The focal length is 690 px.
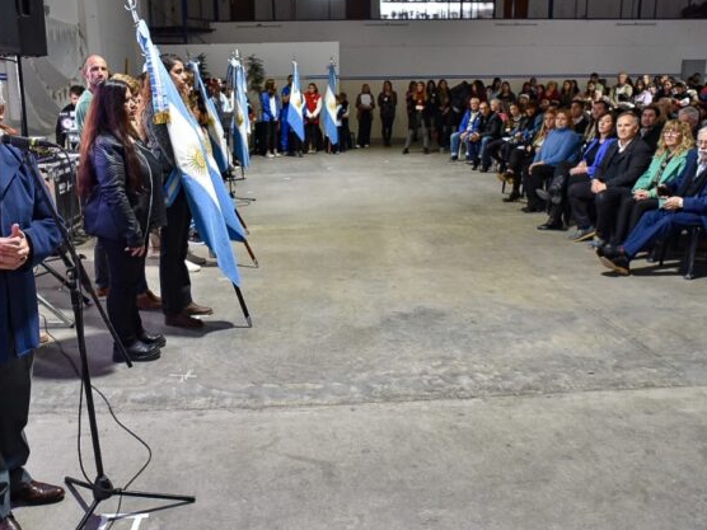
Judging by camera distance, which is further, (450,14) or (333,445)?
(450,14)

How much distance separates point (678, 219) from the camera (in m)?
4.96

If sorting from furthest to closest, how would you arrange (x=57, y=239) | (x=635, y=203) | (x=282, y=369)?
(x=635, y=203) > (x=282, y=369) > (x=57, y=239)

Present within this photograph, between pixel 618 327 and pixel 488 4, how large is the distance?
16219 mm

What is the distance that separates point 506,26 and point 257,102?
284 inches

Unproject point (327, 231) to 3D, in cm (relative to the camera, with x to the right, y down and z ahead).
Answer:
(-25, -32, 655)

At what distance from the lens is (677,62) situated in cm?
1775

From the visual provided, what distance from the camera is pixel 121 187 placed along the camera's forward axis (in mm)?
3191

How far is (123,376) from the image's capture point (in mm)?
3339

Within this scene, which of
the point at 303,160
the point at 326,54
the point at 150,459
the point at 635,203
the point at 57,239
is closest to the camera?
the point at 57,239

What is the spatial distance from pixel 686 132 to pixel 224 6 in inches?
625

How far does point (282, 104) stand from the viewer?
13.6 m

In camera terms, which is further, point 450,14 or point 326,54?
point 450,14

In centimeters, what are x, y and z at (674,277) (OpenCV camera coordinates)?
(233, 9, 508)

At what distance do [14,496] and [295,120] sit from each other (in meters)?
10.7

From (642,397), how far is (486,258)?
2.55 meters

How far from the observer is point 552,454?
2.66 m

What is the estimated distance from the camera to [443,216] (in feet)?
23.8

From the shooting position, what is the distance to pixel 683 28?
1765 cm

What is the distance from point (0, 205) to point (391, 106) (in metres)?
13.3

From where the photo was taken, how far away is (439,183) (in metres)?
9.57

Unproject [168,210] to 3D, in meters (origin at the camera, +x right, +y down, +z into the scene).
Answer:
(-1.05, -0.31, 3.85)

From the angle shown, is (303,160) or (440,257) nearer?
(440,257)
